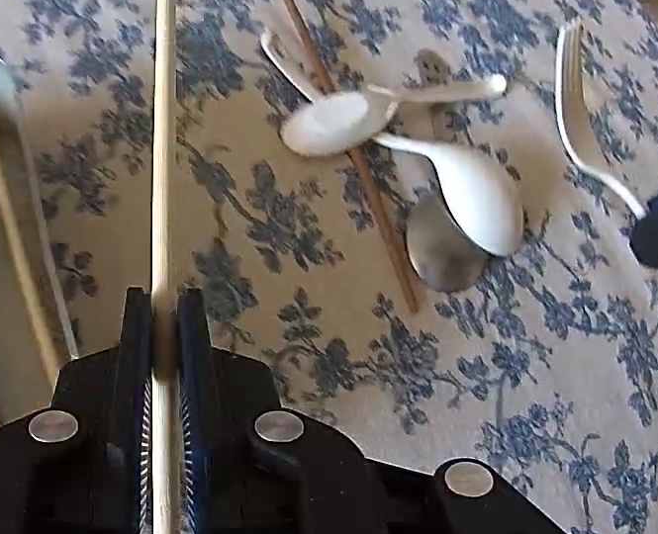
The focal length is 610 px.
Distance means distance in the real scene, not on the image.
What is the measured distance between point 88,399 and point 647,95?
452mm

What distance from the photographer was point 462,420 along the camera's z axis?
10.07 inches

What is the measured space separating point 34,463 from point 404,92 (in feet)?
1.014

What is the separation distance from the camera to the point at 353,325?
0.867 feet

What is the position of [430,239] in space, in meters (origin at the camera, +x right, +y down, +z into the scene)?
(0.048, -0.012, 0.286)

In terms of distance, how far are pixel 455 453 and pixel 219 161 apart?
6.86 inches

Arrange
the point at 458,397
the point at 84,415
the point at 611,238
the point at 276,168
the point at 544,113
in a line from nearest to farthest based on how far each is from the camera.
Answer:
the point at 84,415, the point at 458,397, the point at 276,168, the point at 611,238, the point at 544,113

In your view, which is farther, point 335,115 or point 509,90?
point 509,90

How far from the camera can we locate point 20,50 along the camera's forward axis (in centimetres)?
29.0

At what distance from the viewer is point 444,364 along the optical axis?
266mm

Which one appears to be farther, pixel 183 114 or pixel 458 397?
pixel 183 114

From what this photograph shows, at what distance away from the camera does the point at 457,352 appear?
0.889 ft

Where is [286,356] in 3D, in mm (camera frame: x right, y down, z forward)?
(-16, 37, 250)

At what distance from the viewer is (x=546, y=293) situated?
299mm

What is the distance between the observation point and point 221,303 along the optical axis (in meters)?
0.254

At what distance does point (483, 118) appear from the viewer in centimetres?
34.8

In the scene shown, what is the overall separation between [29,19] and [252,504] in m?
0.329

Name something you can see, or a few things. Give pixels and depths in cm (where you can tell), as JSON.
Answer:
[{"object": "brown chopstick", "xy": [365, 177], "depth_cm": 29.5}, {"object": "pale wooden chopstick", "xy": [164, 127]}, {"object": "metal spoon", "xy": [442, 254], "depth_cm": 28.5}]
